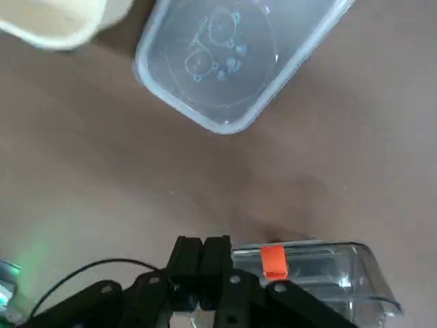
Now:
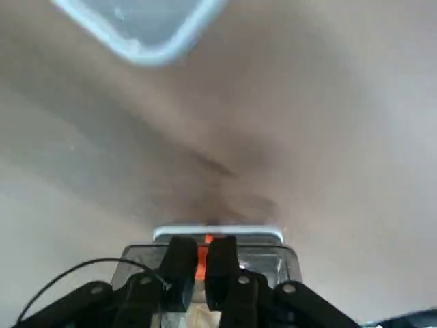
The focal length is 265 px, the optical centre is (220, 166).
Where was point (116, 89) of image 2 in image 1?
[205, 151]
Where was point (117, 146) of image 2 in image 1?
[203, 188]
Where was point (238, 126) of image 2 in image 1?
[290, 166]
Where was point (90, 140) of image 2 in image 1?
[185, 185]
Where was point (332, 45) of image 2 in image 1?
[350, 108]
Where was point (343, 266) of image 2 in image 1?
[391, 272]
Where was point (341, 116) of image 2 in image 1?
[365, 152]
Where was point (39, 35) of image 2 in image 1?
[160, 124]
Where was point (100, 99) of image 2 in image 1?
[194, 158]
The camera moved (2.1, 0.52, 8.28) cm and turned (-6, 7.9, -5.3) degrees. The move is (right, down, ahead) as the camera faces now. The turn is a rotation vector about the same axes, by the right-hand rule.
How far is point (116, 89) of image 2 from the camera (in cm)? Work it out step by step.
In image 1: (205, 151)
Lens distortion: small
Corrected for the turn = (205, 151) rotated by (6, -7.9, 5.3) degrees = (170, 119)
Parallax in x = 170 - 116 = 54 px
Pixels from centre = 170 - 220 = -50 px
Depth = (focal length * move right - pixels from centre * move ahead) / parallax = (265 * 2.1 - (-50) * 8.28) / 54 = (556.5 - (-414)) / 54 = 970.5 / 54 = 18.0 cm
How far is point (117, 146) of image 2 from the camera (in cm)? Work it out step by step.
In image 1: (203, 188)
Lens distortion: small
Corrected for the turn = (203, 188) rotated by (6, -7.9, 5.3) degrees = (165, 157)
Parallax in x = 165 - 117 = 48 px
Pixels from centre = 165 - 220 = -55 px
Depth = (focal length * move right - pixels from centre * move ahead) / parallax = (265 * 2.1 - (-55) * 8.28) / 48 = (556.5 - (-455.4)) / 48 = 1011.9 / 48 = 21.1 cm
